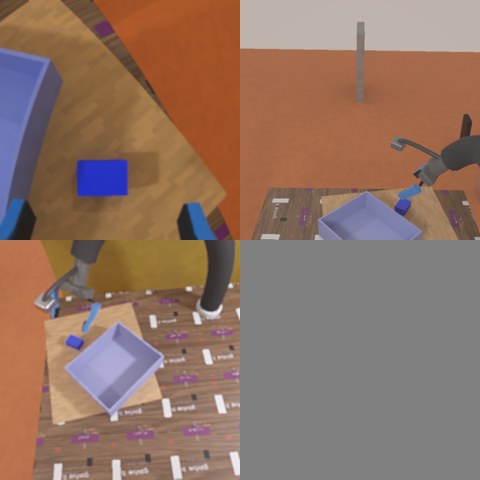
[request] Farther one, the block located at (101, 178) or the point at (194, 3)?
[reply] The point at (194, 3)
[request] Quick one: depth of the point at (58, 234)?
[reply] Around 216 mm
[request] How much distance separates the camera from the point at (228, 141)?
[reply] Around 1204 mm
